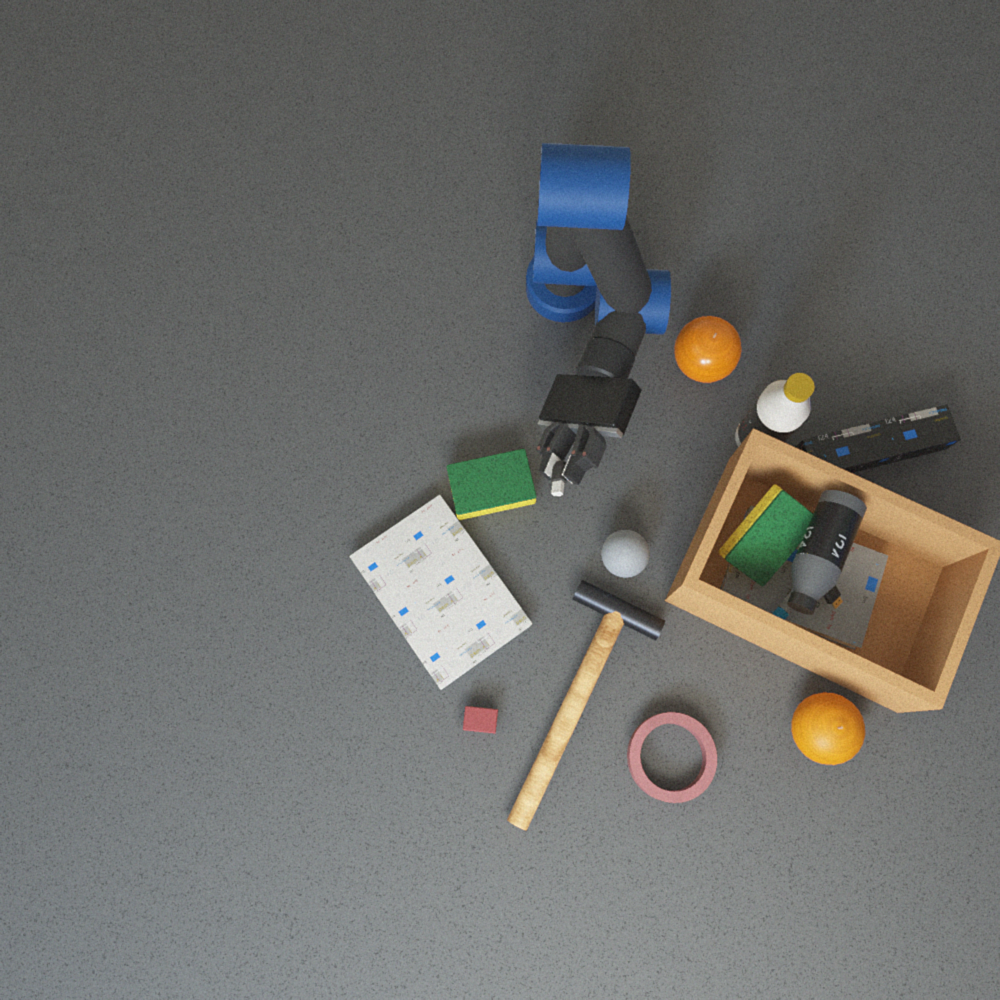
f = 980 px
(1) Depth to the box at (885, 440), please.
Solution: Measured from the camera, the box at (885, 440) is 1.191 m away.
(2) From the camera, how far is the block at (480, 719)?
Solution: The photo places the block at (480, 719) at a depth of 1.130 m.
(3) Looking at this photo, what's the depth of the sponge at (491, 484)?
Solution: The estimated depth of the sponge at (491, 484) from the camera is 1.190 m.
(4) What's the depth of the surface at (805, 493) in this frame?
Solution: The camera is separated from the surface at (805, 493) by 1.181 m.
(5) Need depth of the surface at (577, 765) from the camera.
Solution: The surface at (577, 765) lies at roughly 1.139 m from the camera.
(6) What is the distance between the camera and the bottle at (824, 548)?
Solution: By my estimate, the bottle at (824, 548) is 1.071 m from the camera.
